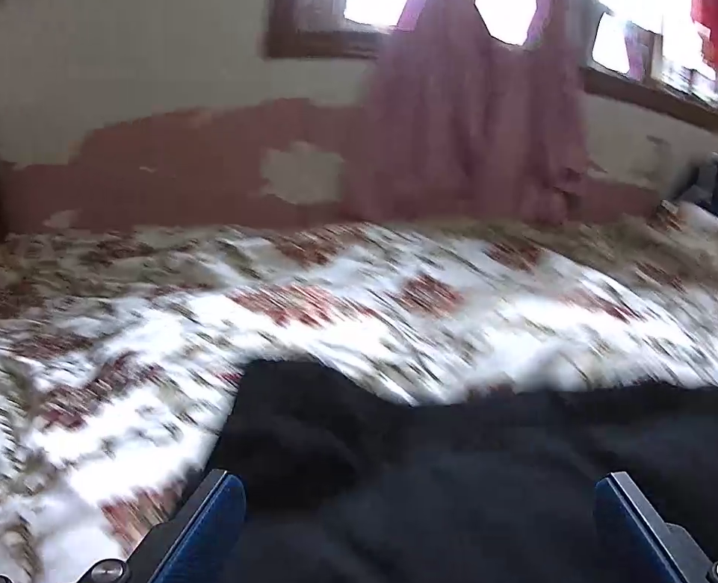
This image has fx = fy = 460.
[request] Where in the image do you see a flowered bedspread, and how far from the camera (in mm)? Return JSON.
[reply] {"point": [427, 308], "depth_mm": 735}
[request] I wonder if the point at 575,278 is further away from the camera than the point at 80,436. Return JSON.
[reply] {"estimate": true}
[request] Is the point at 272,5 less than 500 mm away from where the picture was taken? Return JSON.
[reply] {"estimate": false}
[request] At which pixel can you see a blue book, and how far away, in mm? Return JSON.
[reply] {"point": null, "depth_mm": null}
